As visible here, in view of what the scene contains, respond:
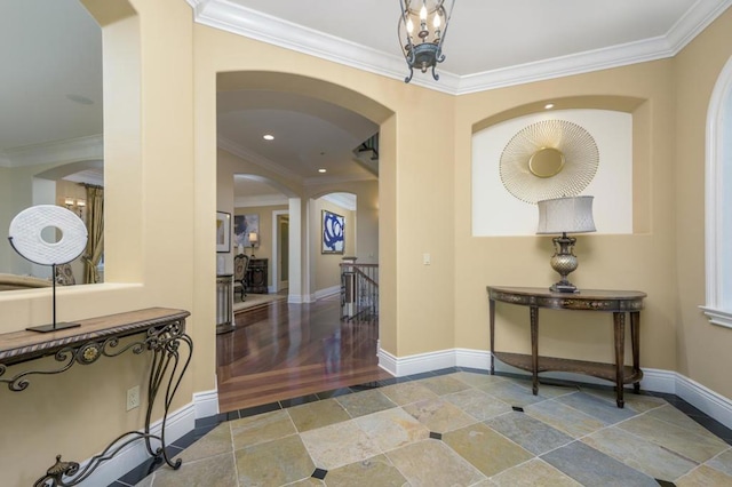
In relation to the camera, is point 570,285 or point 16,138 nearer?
point 570,285

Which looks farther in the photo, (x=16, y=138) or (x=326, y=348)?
(x=16, y=138)

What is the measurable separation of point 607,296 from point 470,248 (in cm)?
120

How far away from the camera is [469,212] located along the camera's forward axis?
3264mm

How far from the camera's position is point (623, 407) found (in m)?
2.41

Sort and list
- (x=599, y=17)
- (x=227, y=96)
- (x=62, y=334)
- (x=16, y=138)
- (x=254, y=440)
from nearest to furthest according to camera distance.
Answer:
(x=62, y=334), (x=254, y=440), (x=599, y=17), (x=227, y=96), (x=16, y=138)

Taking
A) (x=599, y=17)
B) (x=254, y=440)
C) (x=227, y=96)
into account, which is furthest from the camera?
(x=227, y=96)

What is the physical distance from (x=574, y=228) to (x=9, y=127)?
294 inches

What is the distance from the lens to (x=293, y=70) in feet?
8.48

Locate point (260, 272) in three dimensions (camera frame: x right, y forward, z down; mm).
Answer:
(-3126, 9203, 862)

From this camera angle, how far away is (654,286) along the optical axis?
269cm

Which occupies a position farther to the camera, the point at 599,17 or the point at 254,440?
the point at 599,17

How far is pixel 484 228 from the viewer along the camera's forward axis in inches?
131

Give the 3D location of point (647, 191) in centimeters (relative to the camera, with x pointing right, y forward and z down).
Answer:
(247, 273, -46)

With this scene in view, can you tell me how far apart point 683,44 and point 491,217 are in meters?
1.97

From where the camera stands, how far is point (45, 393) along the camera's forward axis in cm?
140

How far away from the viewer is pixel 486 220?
3.32 m

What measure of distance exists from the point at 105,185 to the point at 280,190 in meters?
5.15

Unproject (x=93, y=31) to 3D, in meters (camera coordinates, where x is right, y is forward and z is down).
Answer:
(-2.24, 2.56, -1.74)

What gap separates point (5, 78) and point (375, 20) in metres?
3.86

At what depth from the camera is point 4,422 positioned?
1.27 m

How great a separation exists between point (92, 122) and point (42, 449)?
16.2 feet

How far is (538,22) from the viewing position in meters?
2.43
